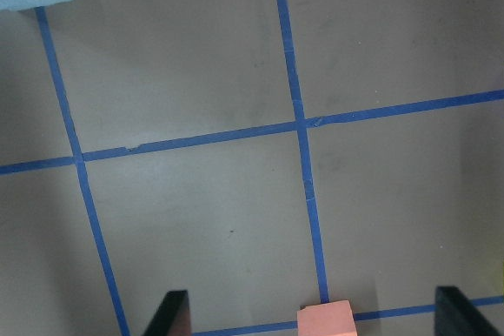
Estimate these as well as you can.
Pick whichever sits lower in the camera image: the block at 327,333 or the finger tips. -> the block at 327,333
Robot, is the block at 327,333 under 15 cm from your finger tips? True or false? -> false
